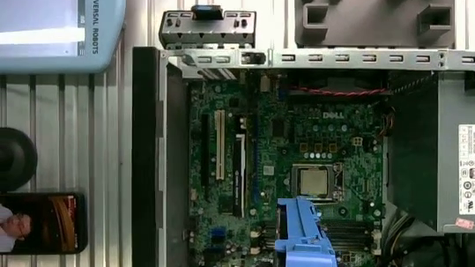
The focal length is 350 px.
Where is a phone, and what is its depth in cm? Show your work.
Location: (41, 223)
Edges: (44, 193), (44, 254)
Size in pixels = 254 - 193 = 61 px
Physical size ~ 7.9 cm
Distance = focal length * physical size / size in pixels = 350 * 7.9 / 61 = 45.3 cm
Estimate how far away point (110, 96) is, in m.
0.457
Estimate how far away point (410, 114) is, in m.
0.371
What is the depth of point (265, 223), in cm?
43.7
